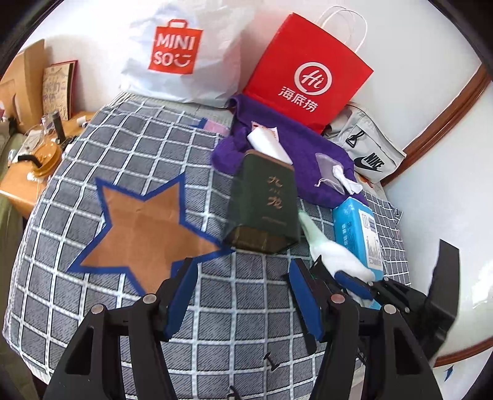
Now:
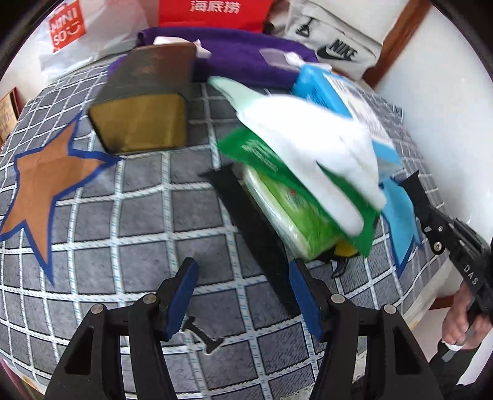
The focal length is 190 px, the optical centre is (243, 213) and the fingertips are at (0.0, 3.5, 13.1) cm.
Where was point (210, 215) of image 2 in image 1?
[284, 300]
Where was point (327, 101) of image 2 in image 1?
[356, 237]
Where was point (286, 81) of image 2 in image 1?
[332, 201]
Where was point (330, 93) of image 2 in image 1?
[358, 229]
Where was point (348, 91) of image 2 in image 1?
[369, 225]
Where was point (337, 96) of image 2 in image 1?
[362, 233]
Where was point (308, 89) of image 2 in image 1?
[346, 220]
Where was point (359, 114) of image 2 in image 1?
[370, 246]
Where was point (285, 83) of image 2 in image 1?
[331, 203]
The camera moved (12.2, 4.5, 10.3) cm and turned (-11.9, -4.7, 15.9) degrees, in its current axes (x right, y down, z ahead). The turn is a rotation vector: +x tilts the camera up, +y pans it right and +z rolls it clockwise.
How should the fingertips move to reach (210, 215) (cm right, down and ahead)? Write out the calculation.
Match in image 1: (284, 300)
Lens distortion: too large to triangulate
Estimated depth: about 13.8 cm
Right of the camera = (x - centre x) * depth / focal length = (210 - 243) * 13.8 / 190 = -2.4 cm
Down from the camera = (y - centre y) * depth / focal length = (215 - 213) * 13.8 / 190 = 0.1 cm
From the fingertips = (right, down, depth) - fingertips = (-2.4, 0.1, 13.8) - (0.0, 3.5, 13.1) = (-2.4, -3.4, 0.7) cm
Would closing now pinch that exact spot? no
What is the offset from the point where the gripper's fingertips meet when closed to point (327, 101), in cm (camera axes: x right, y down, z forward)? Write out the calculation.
Match in image 1: (356, 237)
Lens distortion: too large to triangulate
Estimated depth: about 15.7 cm
Right of the camera: about 8.8 cm
Down from the camera: about -11.7 cm
From the fingertips = (right, down, depth) - fingertips = (8.8, -11.7, 15.7) - (0.0, 3.5, 13.1) = (8.8, -15.2, 2.6) cm
Would closing now pinch that exact spot? no
